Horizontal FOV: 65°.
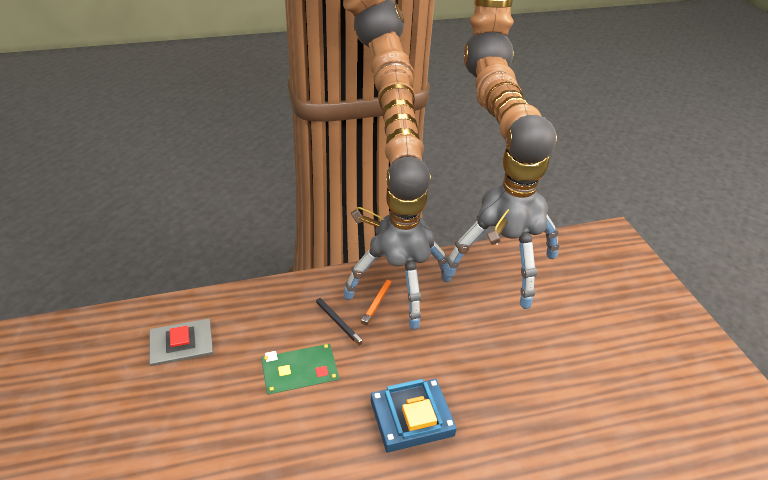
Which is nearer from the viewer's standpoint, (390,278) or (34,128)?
(390,278)

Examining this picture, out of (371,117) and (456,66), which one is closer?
(371,117)

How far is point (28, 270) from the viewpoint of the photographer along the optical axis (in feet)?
8.066

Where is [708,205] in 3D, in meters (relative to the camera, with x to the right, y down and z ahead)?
(1.582, -0.168, 2.959)

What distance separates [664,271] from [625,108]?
2.492 meters

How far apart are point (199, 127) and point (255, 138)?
330 millimetres

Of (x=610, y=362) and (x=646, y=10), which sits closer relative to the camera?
(x=610, y=362)

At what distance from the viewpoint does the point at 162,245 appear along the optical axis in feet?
8.525

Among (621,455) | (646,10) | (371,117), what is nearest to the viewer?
(621,455)

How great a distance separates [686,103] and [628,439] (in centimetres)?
320.0

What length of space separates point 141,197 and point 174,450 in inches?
79.46

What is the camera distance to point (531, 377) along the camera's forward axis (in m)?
1.198

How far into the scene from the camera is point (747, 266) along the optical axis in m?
2.644

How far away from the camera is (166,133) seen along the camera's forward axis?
324.5 centimetres

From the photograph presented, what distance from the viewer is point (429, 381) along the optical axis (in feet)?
3.768

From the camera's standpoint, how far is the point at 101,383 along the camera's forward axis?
1.150 metres

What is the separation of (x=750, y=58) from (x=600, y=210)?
91.40 inches

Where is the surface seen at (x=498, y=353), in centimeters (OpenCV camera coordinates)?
(23.4, 23.2, 123.9)

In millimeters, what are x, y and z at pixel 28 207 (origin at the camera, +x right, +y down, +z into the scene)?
(-1610, -147, 2750)

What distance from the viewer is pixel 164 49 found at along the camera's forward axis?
3.986 meters

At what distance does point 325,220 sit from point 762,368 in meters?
1.715

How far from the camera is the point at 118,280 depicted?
243.7 centimetres

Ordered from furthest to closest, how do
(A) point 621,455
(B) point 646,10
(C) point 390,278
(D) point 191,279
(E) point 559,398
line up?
1. (B) point 646,10
2. (D) point 191,279
3. (C) point 390,278
4. (E) point 559,398
5. (A) point 621,455
